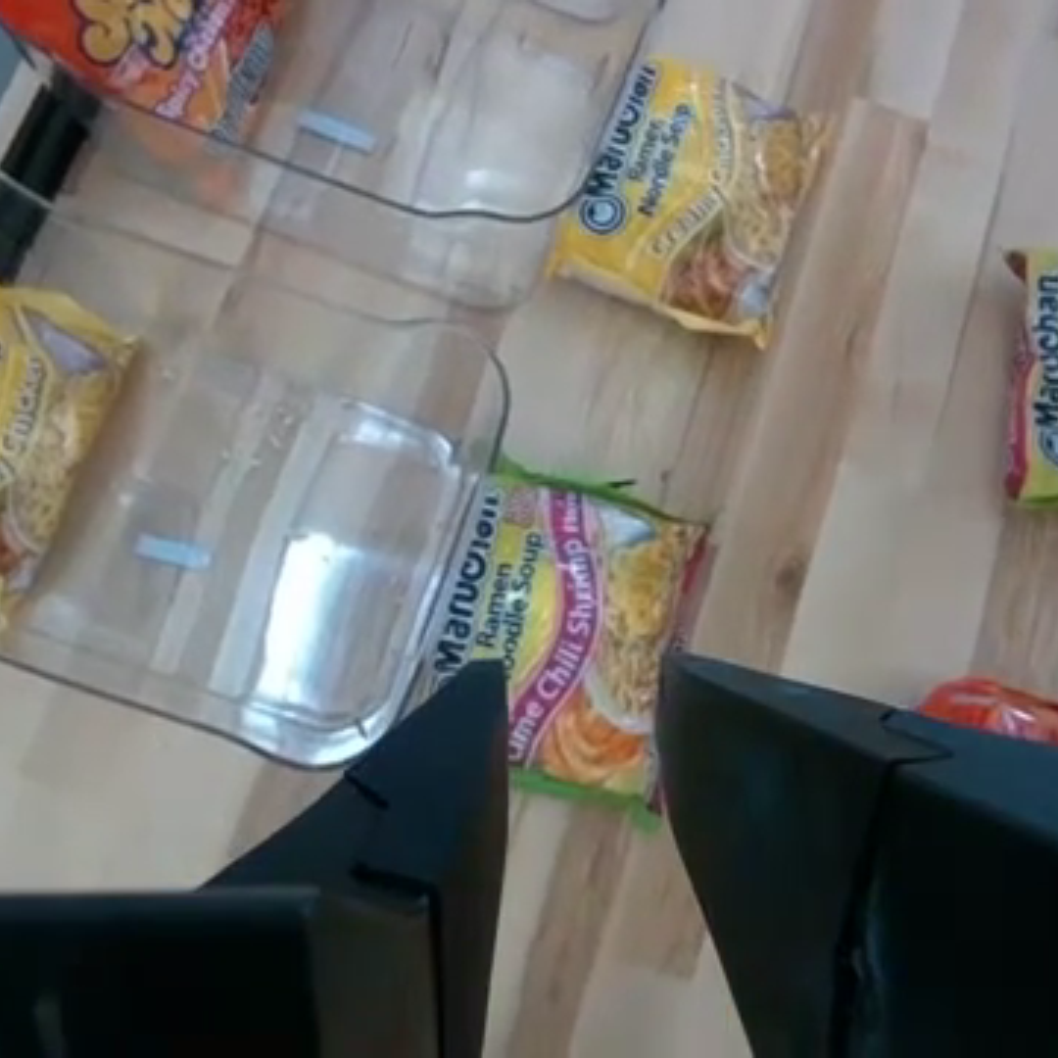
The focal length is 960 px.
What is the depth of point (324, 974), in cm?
3.5
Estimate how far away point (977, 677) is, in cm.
44.8
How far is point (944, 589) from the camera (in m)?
0.456
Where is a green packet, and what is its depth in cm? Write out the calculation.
Location: (580, 559)
Edge pixels: (530, 787), (597, 485)
Size in the image = √((597 - 530)² + (787 - 485)²) = 309 px
True size ≈ 13.4 cm
Distance = focal length · true size / size in the image = 960 · 13.4 / 309 = 41.6 cm
